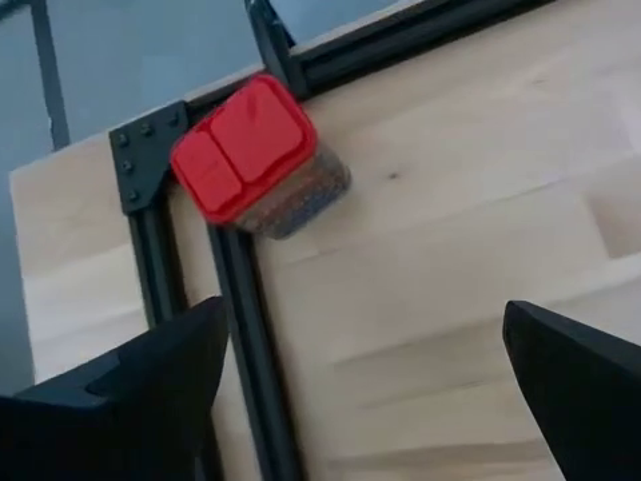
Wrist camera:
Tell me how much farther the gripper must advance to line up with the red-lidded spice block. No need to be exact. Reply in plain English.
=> Counting only the direction the gripper points, the red-lidded spice block is ahead of the jaw tips by 10 centimetres.
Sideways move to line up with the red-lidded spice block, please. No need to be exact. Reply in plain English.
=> The left-right offset of the red-lidded spice block with respect to the end effector is 4 centimetres to the left.
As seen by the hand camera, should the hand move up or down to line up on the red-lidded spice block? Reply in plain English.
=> To line up on the red-lidded spice block, the camera view shows the gripper should go up.
